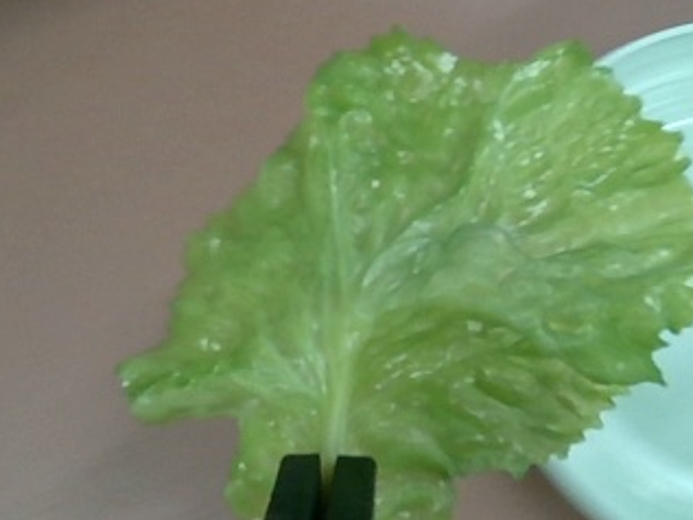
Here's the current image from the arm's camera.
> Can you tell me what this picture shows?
A ruffled green leaf that looks like lettuce is in front of two black gripper tips, with a pale plate partly visible on the right and a brownish-pink surface behind.
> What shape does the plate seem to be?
round
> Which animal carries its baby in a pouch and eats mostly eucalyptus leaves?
a koala
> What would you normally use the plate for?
serving food
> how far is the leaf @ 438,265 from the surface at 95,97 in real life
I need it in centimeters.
22.5 cm
